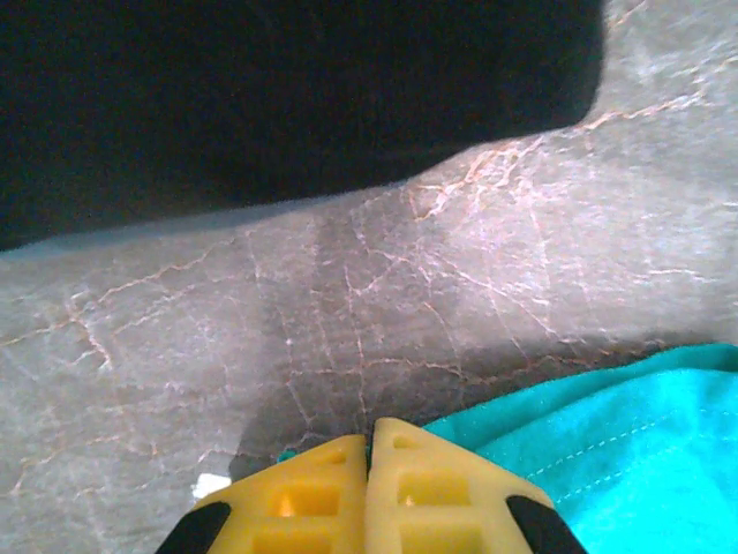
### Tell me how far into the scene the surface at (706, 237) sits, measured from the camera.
116 millimetres, roughly.

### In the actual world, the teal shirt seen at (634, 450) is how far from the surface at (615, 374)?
Straight line: 18 millimetres.

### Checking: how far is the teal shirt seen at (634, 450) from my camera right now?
Somewhere near 105 millimetres.

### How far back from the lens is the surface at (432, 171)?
113 millimetres or so.

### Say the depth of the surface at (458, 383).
Maybe 123 millimetres.

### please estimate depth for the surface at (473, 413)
Close to 112 millimetres.

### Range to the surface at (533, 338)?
Maybe 121 millimetres.

